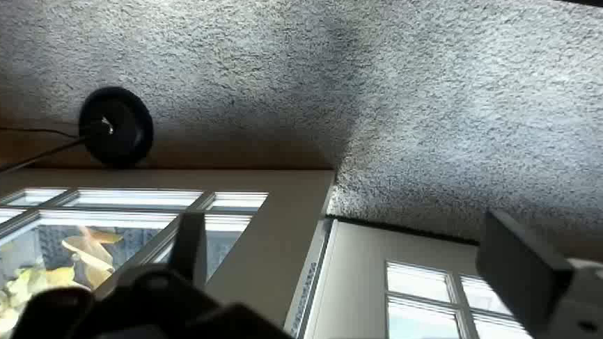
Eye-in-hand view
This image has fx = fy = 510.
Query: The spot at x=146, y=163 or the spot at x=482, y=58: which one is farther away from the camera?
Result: The spot at x=146, y=163, I'd say.
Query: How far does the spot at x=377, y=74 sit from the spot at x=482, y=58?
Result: Estimated: 0.7 feet.
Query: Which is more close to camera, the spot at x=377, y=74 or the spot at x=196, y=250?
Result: The spot at x=196, y=250 is closer.
